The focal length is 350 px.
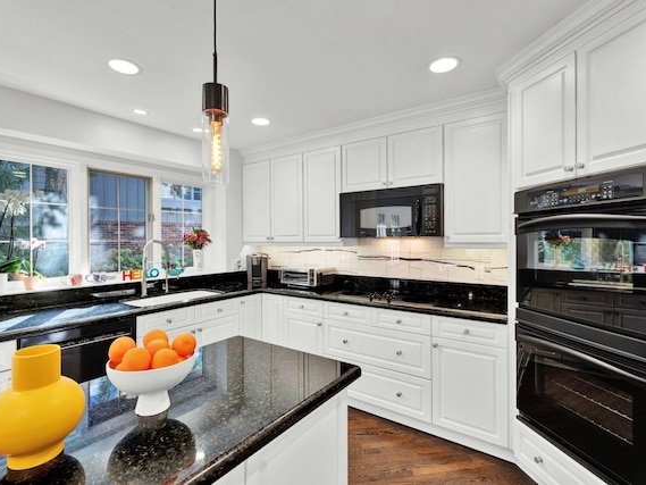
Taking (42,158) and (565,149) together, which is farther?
(42,158)

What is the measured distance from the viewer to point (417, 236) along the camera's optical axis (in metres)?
2.80

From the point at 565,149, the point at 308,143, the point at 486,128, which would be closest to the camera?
the point at 565,149

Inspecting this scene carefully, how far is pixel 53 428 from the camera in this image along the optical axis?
75cm

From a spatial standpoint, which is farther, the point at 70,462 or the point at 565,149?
the point at 565,149

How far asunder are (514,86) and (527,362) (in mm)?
1566

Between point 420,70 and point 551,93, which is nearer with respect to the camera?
point 551,93

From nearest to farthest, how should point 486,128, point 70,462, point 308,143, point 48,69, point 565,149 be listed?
point 70,462
point 565,149
point 48,69
point 486,128
point 308,143

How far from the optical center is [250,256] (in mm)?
3802

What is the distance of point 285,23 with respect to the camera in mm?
1639

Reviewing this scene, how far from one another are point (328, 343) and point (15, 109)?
110 inches

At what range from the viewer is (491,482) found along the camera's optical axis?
6.70 feet

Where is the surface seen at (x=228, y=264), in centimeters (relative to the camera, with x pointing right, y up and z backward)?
(-105, -24, -389)

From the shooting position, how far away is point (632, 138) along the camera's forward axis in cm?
141

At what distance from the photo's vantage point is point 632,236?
142 centimetres

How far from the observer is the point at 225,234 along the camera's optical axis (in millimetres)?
3825

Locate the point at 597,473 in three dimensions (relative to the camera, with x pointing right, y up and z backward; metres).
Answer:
(1.22, -1.02, -1.57)

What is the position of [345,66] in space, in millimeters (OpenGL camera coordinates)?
(132, 1029, -2058)

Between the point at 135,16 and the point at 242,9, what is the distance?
485 millimetres

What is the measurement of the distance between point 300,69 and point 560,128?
1.42 metres

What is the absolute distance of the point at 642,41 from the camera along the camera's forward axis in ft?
4.53

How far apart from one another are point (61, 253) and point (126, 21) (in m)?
2.09

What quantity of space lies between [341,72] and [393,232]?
4.16ft
